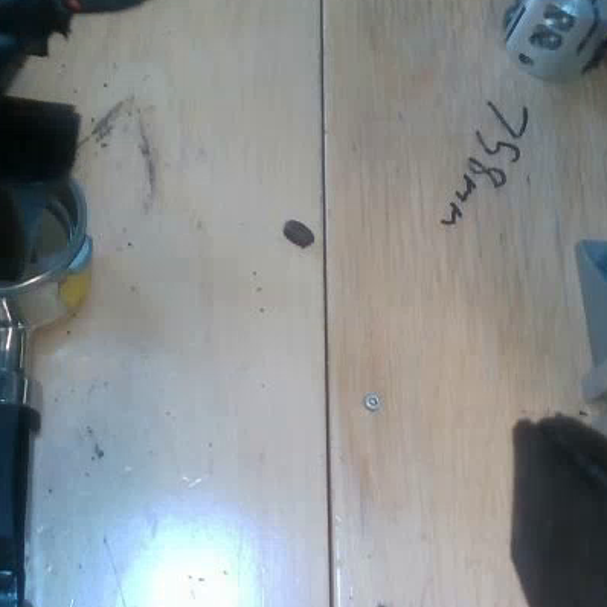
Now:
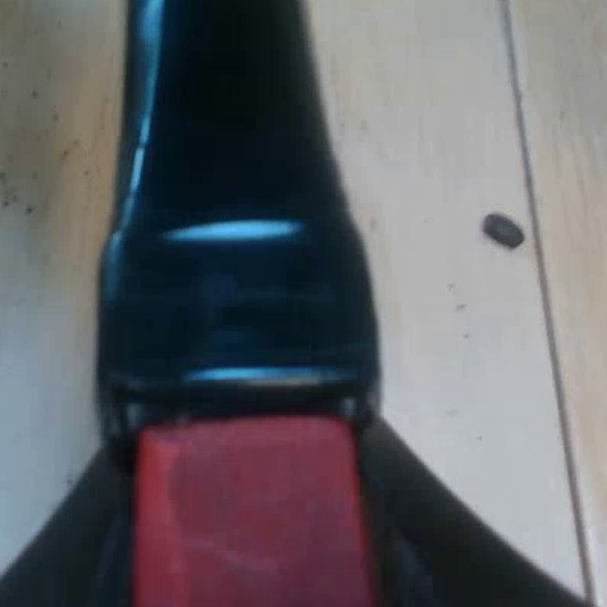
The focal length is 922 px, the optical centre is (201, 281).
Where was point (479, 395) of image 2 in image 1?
[264, 354]
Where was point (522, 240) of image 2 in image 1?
[312, 241]
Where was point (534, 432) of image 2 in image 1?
[302, 382]
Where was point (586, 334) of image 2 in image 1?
[351, 312]
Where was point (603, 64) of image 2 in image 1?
[392, 109]
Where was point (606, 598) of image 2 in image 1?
[341, 503]
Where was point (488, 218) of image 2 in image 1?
[289, 223]
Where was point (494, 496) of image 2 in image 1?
[266, 427]
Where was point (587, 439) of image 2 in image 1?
[342, 389]
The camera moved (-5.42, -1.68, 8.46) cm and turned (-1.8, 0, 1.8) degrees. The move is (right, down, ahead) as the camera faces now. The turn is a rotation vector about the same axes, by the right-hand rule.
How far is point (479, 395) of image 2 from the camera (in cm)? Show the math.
Match in image 1: (264, 354)
Lens distortion: small
Corrected for the turn = (264, 354) rotated by (1.8, 0, -1.8) degrees = (266, 323)
Disparity in x = 266 - 479 = -213 px
Pixels from centre = 266 - 201 = 65 px
Depth = (focal length × move right - pixels from centre × move ahead) / disparity = (922 × (-5.42) - 65 × 8.46) / (-213) = (-4997.24 - 549.9) / (-213) = -5547.14 / (-213) = 26.0 cm
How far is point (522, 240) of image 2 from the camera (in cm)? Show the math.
Match in image 1: (312, 241)
Lens distortion: small
Corrected for the turn = (312, 241) rotated by (1.8, 0, -1.8) degrees = (310, 208)
Disparity in x = 310 - 522 = -212 px
Pixels from centre = 310 - 201 = 109 px
Depth = (focal length × move right - pixels from centre × move ahead) / disparity = (922 × (-5.42) - 109 × 8.46) / (-212) = (-4997.24 - 922.14) / (-212) = -5919.38 / (-212) = 27.9 cm
